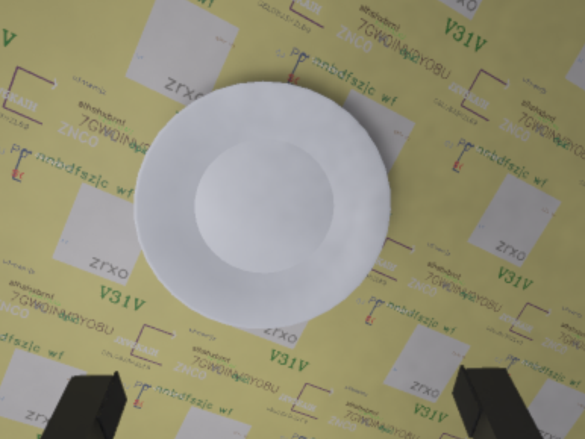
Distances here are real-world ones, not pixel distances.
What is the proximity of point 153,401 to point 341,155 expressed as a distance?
0.292 m

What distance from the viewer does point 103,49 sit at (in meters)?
0.312

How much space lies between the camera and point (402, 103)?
0.347 m

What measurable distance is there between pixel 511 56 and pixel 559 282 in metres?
0.226

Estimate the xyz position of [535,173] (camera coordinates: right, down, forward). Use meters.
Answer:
(0.223, -0.043, 0.378)

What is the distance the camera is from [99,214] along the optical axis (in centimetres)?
34.8

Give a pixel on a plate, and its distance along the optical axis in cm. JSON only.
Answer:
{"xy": [262, 205], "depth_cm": 35.6}

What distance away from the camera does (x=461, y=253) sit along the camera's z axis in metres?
0.394

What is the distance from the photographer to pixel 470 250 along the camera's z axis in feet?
1.292

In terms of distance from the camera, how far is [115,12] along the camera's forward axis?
30.6 cm

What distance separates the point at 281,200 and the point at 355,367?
0.187 m

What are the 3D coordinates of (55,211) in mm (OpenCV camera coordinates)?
(-195, -7, 343)

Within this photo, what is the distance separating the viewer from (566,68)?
35.4 cm

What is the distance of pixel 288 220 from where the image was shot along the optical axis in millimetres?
362

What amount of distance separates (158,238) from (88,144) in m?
0.093
